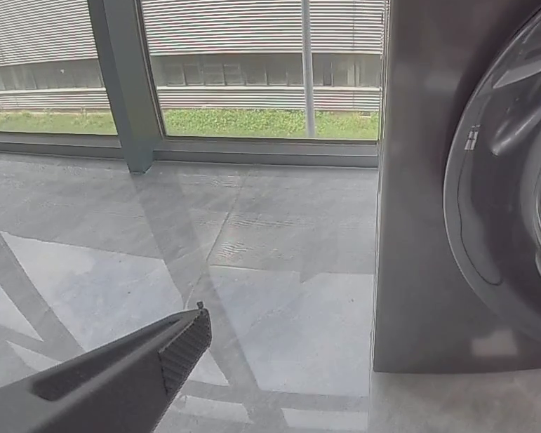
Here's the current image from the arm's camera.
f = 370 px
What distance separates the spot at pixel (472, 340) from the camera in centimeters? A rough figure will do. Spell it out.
Fifty centimetres

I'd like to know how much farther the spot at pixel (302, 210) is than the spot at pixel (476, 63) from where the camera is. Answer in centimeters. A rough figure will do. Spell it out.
Seventy-seven centimetres

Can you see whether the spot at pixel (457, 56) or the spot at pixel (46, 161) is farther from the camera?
The spot at pixel (46, 161)

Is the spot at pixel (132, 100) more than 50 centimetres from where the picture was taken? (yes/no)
Yes

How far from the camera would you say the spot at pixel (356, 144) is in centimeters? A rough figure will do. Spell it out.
One hundred fifteen centimetres

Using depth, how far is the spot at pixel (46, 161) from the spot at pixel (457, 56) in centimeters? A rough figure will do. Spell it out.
One hundred fifty-seven centimetres

